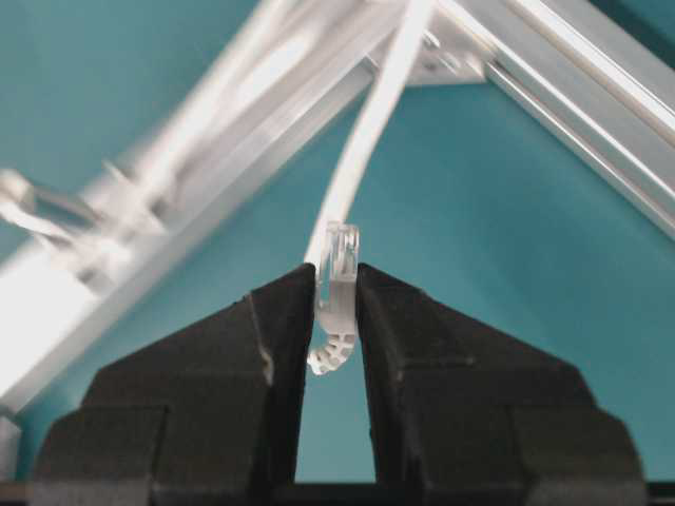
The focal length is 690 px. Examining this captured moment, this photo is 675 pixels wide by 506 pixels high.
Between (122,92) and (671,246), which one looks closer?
(671,246)

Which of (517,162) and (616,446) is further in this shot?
(517,162)

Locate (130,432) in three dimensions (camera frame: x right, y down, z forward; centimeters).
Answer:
(-2.1, 1.8, 7.1)

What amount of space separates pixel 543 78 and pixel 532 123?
2.5 centimetres

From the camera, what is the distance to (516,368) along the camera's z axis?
0.086 m

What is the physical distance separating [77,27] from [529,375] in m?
0.258

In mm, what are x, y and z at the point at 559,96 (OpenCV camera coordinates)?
(71, -52, 215)

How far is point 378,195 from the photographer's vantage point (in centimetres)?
24.6

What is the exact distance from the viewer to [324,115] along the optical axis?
0.824 ft

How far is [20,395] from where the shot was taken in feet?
0.834

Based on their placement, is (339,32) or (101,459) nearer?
(101,459)

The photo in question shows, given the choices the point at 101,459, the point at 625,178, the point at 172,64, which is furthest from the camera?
the point at 172,64

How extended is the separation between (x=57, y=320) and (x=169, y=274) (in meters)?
0.042

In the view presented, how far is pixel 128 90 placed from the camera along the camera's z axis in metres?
0.269

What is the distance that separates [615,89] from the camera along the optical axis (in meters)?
0.212

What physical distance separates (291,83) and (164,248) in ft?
0.250

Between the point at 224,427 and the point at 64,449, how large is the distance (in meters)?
0.016

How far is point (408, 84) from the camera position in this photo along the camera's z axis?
24.8 centimetres

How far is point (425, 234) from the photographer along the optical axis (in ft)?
0.791

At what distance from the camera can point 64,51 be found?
0.278 metres

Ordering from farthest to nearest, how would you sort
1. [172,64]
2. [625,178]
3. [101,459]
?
[172,64]
[625,178]
[101,459]

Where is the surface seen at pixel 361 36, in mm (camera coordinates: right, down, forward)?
(10, -78, 235)

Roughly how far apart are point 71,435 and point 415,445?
36mm
